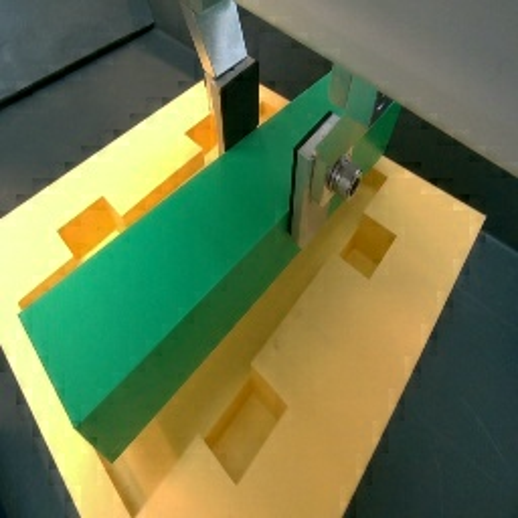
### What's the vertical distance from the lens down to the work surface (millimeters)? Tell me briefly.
It's 192mm up.

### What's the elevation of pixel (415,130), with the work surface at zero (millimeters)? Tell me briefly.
Its height is 38mm.

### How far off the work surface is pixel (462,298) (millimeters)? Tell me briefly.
It's 0mm up.

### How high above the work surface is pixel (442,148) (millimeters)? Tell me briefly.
Its height is 36mm.

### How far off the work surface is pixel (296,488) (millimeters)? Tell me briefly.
Its height is 54mm.

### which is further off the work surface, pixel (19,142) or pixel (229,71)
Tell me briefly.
It's pixel (229,71).

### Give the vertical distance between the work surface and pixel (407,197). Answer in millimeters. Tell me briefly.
It's 54mm up.

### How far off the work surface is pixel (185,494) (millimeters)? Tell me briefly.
It's 53mm up.

